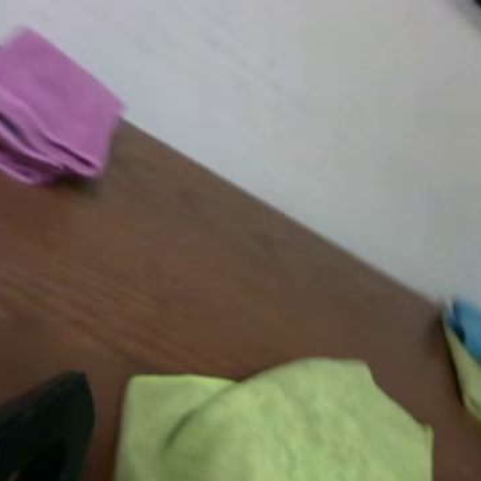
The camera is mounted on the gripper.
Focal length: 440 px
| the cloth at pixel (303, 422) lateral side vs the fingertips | Right |
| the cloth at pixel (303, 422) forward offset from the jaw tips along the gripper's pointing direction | 18 cm |
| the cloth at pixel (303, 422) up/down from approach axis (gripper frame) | 22 cm down |
